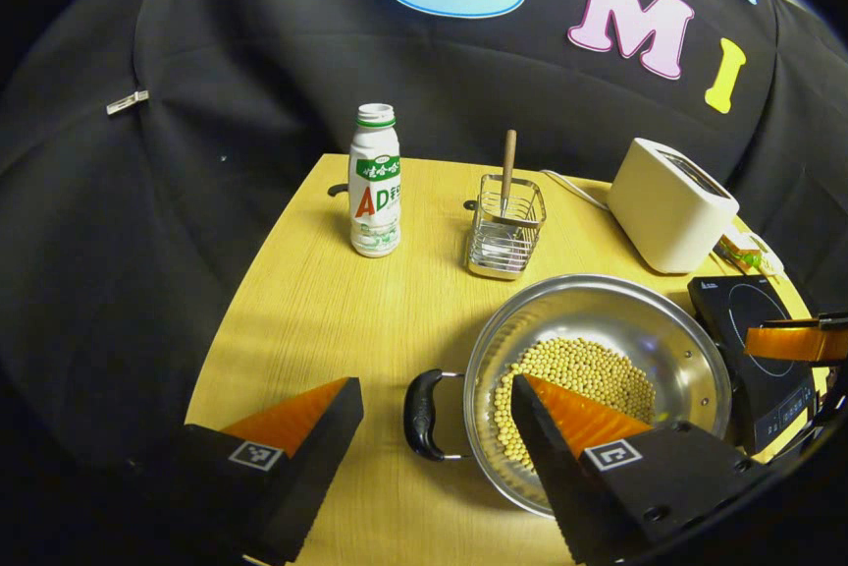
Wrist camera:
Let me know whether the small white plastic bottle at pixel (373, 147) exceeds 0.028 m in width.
Yes
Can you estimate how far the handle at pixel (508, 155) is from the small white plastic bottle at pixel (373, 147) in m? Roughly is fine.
About 0.18 m
